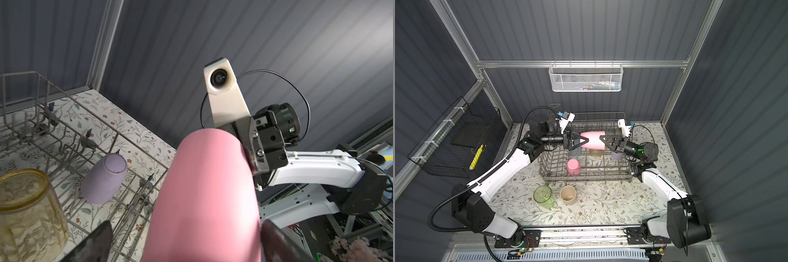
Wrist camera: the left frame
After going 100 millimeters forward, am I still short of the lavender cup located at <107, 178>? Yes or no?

Yes

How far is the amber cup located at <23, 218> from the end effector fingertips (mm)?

222 millimeters

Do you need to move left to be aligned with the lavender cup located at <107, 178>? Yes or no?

Yes

